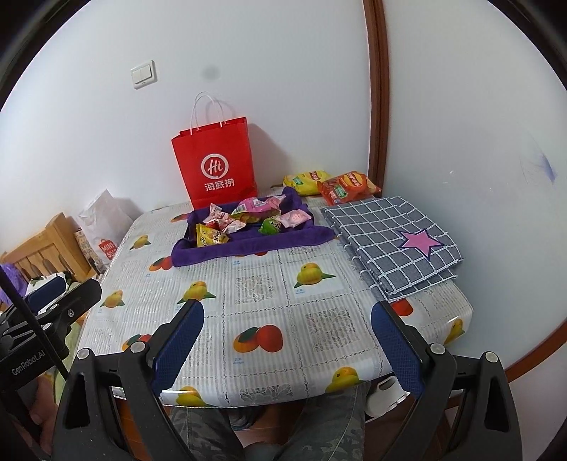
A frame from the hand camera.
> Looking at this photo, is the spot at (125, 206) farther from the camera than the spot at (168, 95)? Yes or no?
Yes
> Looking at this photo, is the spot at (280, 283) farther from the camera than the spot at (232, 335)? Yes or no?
Yes
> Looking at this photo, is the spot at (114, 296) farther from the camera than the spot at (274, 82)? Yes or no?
No
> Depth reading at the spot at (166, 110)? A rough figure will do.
55 centimeters
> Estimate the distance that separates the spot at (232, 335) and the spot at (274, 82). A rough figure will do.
71 centimeters
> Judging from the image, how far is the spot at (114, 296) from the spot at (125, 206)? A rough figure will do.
49 centimeters
